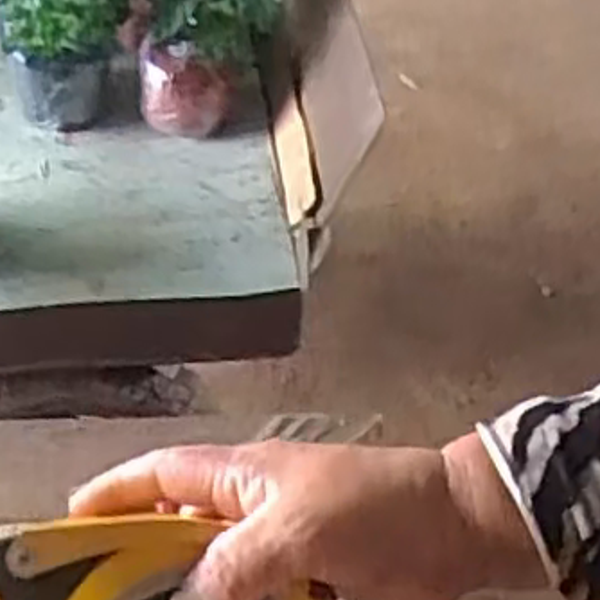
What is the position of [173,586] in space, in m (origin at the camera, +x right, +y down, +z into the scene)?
(-0.047, 0.106, 0.412)

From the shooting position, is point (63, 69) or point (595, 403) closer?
point (595, 403)

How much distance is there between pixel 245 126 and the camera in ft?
4.27

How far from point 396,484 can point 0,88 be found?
42.01 inches

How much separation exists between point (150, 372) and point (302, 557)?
2.471ft

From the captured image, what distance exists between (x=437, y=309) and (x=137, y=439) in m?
0.96

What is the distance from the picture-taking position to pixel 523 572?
0.41m

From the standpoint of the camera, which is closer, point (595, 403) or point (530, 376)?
point (595, 403)

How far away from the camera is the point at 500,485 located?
40.5cm

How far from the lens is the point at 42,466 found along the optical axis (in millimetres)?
776

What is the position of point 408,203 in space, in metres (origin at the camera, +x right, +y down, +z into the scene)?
(0.165, -0.149, 1.790)

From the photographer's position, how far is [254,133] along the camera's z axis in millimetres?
1294

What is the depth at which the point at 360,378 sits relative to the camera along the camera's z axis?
1.66m

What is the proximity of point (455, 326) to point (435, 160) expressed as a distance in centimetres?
31.2

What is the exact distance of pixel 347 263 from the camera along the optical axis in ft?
5.55

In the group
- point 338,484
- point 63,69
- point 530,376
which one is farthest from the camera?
point 530,376

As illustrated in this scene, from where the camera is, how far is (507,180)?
187.6cm

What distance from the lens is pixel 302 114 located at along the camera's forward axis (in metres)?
1.22

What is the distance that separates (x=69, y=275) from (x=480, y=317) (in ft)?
2.57

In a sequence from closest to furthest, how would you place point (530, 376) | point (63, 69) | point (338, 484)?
1. point (338, 484)
2. point (63, 69)
3. point (530, 376)

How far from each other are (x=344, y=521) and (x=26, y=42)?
2.912 ft

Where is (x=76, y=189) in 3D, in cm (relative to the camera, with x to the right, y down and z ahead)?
(-24.5, -12.2, 122.3)
